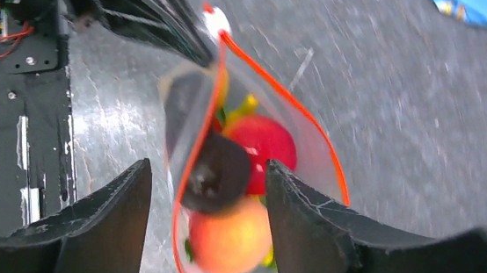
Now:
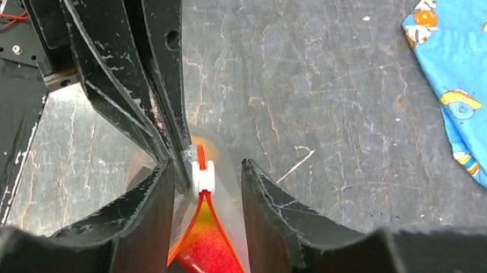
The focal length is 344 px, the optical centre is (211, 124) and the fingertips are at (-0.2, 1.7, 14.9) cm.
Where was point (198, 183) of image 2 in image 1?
[212, 28]
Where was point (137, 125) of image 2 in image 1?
[155, 26]
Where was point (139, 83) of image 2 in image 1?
out of view
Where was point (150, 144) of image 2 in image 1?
[169, 40]
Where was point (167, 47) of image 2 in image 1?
out of view
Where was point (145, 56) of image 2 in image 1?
out of view
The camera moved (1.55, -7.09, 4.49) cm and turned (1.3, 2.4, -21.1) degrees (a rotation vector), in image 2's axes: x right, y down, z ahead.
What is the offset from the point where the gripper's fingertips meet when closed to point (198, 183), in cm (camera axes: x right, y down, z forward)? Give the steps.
Same point in image 1: (212, 28)
Lens distortion: small
Without the rotation = (212, 28) rotated by (-1.3, -2.4, 21.1) degrees = (231, 40)
Disparity in y = 40 - 183 = -143 px
Pixels from centre = 40 - 124 = -84 px
Depth = (focal length * move down - pixels from centre * move ahead) / disparity = (344 * (-7.09) - (-84) * 4.49) / (-143) = (-2438.96 - (-377.16)) / (-143) = -2061.8 / (-143) = 14.4 cm
Right of the camera = (x - centre x) * depth / focal length = (198 - 211) * 14.4 / 344 = -0.5 cm
Down from the camera = (y - centre y) * depth / focal length = (183 - 124) * 14.4 / 344 = 2.5 cm
From the fingertips = (right, down, depth) - fingertips = (-0.5, 2.5, 14.4) - (-0.2, 1.7, 14.9) = (-0.3, 0.8, -0.5) cm
Would closing now pinch that exact spot? yes
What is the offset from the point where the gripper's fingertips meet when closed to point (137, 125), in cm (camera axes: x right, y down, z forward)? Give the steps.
Same point in image 1: (155, 26)
Lens distortion: small
Without the rotation = (155, 26) rotated by (-1.3, -2.4, 21.1) degrees = (179, 18)
Disparity in y = 18 - 125 = -107 px
Pixels from centre = 18 - 124 = -106 px
Depth = (focal length * move down - pixels from centre * move ahead) / disparity = (344 * (-7.09) - (-106) * 4.49) / (-107) = (-2438.96 - (-475.94)) / (-107) = -1963.02 / (-107) = 18.3 cm
Right of the camera = (x - centre x) * depth / focal length = (137 - 211) * 18.3 / 344 = -3.9 cm
Down from the camera = (y - centre y) * depth / focal length = (125 - 124) * 18.3 / 344 = 0.1 cm
From the fingertips = (right, down, depth) - fingertips = (-3.9, 0.1, 18.3) - (-0.2, 1.7, 14.9) = (-3.7, -1.6, 3.4) cm
Would closing now pinch that exact spot? no
